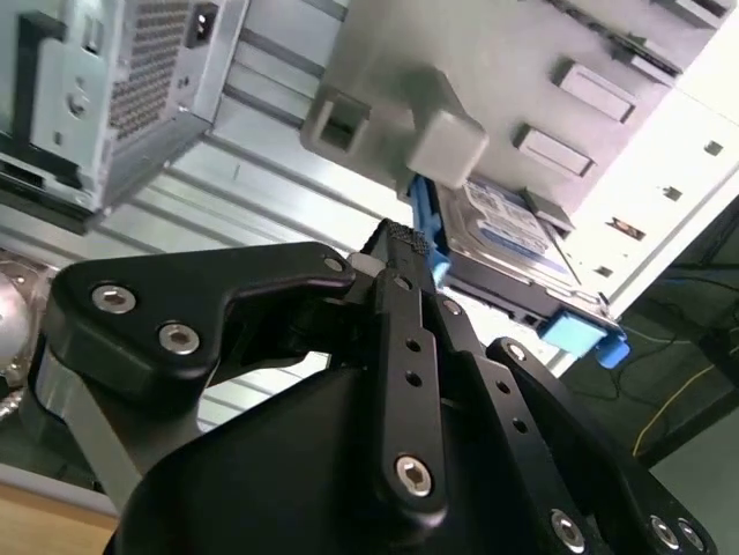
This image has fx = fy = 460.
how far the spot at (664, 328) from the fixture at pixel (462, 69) approximately 141.0cm
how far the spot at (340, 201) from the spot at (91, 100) approximately 21.9cm
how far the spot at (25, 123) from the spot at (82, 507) approximately 116.9cm
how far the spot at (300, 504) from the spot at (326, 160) approximately 31.7cm
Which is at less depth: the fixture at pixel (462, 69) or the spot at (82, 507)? the fixture at pixel (462, 69)
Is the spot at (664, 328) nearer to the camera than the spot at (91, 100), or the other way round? the spot at (91, 100)
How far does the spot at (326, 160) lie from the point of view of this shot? approximately 35.3cm
